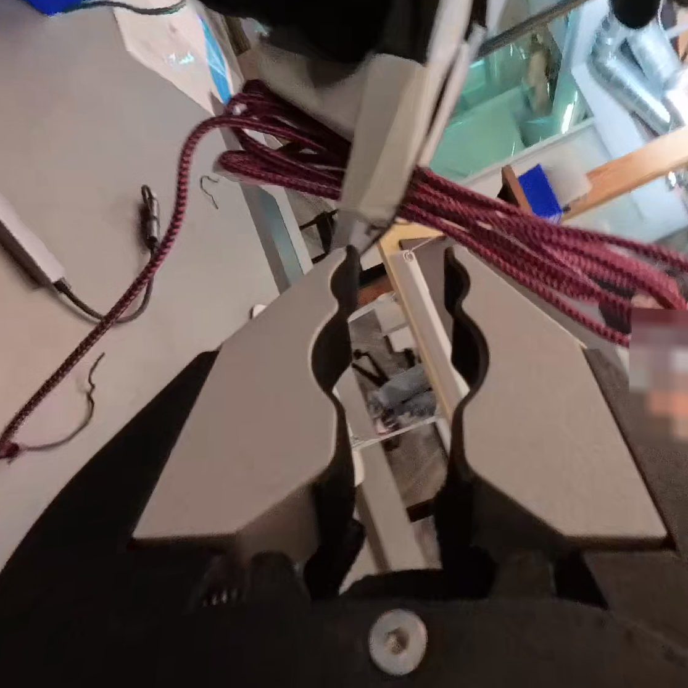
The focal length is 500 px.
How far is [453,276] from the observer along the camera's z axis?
120 millimetres

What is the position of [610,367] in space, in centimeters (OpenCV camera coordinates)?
(4.9, 0.4, 8.6)

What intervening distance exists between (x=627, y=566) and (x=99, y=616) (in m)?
0.061

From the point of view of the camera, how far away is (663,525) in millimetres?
62

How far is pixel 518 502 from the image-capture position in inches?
2.63

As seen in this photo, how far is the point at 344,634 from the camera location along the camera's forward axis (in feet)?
0.175

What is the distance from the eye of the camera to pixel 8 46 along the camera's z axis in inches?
14.38

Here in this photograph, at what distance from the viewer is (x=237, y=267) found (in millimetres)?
564

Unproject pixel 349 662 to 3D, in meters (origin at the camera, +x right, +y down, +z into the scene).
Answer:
(0.001, 0.030, 0.051)

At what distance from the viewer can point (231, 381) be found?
9.0 cm

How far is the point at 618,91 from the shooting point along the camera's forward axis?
3402 millimetres

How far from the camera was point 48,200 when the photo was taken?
1.130ft

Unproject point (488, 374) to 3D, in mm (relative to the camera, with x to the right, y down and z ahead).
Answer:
(26, 5, 86)

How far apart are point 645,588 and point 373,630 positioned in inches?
1.26
